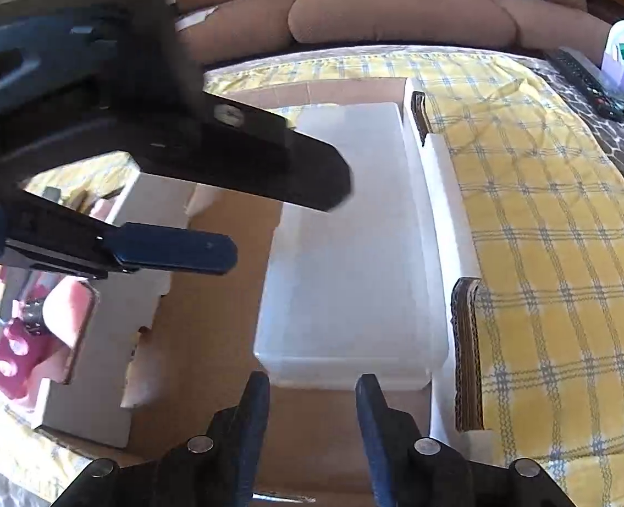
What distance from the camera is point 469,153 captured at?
0.804 feet

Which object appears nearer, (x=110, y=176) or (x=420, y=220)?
(x=420, y=220)

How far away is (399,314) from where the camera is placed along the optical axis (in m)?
0.128

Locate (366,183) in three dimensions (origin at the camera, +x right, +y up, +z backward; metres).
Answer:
(0.029, 0.037, -0.175)

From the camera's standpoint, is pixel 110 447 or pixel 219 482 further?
pixel 110 447

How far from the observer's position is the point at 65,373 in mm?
122

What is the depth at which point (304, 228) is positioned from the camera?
0.164 meters

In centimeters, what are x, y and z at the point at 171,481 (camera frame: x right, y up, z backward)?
(-3.2, -5.0, -5.8)

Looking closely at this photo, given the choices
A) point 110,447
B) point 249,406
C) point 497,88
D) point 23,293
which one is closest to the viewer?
point 249,406

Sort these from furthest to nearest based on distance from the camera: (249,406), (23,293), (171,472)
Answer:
1. (23,293)
2. (249,406)
3. (171,472)

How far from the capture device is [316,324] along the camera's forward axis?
5.21 inches

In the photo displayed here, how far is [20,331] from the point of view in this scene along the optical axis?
16.5cm

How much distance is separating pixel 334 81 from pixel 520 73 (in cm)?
28.8

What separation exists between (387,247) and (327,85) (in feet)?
0.488

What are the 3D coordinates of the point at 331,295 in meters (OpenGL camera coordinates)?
(0.008, -0.017, -0.139)

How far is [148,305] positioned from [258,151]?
0.157 meters

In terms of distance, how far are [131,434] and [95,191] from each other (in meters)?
0.271

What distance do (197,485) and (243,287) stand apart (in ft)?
0.464

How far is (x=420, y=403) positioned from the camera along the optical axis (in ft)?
0.464

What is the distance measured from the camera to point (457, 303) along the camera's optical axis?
117 mm

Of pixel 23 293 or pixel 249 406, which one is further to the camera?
pixel 23 293

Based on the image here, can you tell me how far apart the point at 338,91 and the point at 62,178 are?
1.248 feet

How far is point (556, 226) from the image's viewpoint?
19.1 centimetres
